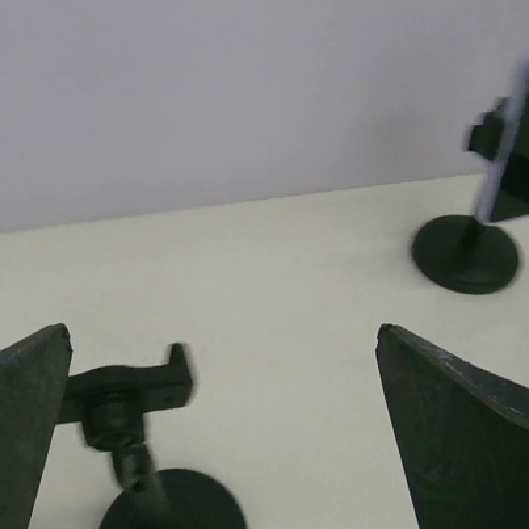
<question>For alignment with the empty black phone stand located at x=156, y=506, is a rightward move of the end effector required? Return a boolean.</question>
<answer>False</answer>
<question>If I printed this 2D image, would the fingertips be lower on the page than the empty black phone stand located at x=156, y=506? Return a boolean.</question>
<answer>False.</answer>
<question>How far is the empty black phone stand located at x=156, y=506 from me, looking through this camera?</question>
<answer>29.5 centimetres.</answer>
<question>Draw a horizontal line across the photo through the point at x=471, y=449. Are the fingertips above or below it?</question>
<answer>Above.</answer>
